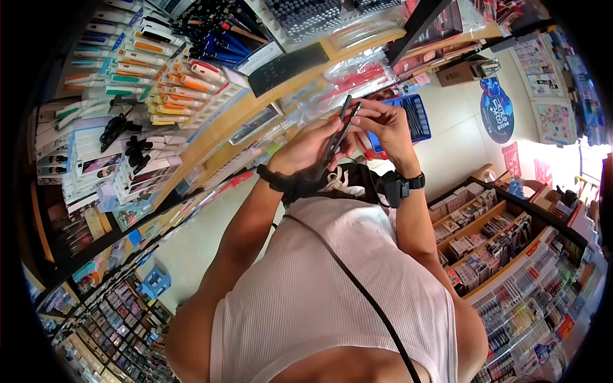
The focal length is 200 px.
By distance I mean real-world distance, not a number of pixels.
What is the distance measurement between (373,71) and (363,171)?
31.1 centimetres

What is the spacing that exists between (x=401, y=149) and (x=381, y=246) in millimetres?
163

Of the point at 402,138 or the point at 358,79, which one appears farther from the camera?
the point at 358,79

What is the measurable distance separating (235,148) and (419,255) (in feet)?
2.02

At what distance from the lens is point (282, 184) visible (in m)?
0.36

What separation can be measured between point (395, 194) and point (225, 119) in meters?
0.38

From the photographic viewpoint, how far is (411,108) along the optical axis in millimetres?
837

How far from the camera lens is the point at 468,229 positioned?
1.00 metres

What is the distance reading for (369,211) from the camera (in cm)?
39.4

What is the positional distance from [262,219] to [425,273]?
299mm

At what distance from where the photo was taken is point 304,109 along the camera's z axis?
52.6cm

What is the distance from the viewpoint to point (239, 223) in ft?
1.20

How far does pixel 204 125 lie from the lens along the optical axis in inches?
13.99

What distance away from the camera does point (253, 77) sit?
321mm

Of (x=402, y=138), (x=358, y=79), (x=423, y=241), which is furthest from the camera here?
(x=358, y=79)

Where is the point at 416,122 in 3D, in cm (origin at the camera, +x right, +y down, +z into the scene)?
(51.1, -41.1, 85.9)

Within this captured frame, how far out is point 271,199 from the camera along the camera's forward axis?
37.3cm

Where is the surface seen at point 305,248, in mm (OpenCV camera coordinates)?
(-15, 62, 264)

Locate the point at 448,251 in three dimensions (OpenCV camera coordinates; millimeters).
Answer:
(792, 296, 965)

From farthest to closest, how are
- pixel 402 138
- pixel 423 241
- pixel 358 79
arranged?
pixel 358 79 → pixel 423 241 → pixel 402 138

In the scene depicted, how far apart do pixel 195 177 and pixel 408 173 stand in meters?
0.65

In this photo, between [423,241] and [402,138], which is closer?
[402,138]
